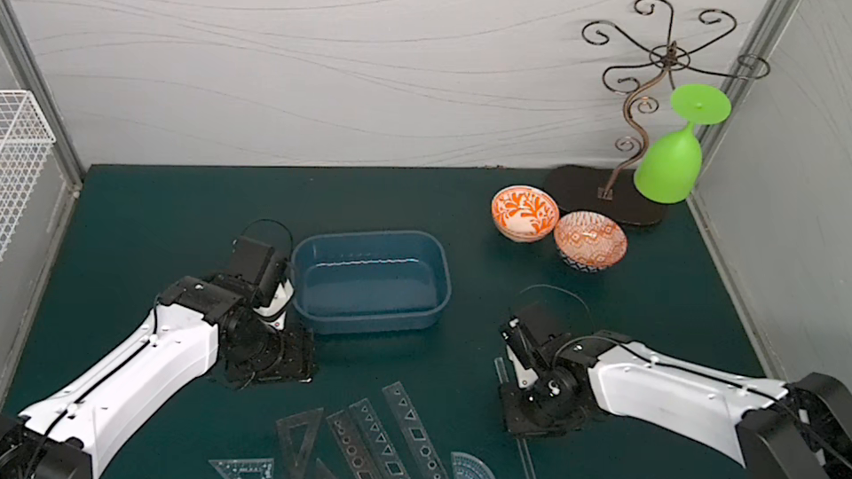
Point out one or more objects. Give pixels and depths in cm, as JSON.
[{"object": "stencil ruler right narrow", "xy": [427, 460], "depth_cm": 88.5}, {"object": "clear triangle ruler", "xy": [253, 476], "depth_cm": 87.2}, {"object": "brown metal cup stand", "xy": [614, 195], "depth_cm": 117.1}, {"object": "green plastic goblet", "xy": [666, 170], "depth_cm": 91.9}, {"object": "stencil ruler large dark", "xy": [366, 445], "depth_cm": 89.8}, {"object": "orange patterned bowl", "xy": [526, 214], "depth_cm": 114.9}]
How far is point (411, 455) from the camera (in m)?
0.894
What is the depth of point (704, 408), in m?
0.532
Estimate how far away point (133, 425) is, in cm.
51.8
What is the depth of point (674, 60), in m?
0.943
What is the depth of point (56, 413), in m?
0.470
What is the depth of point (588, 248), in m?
1.110
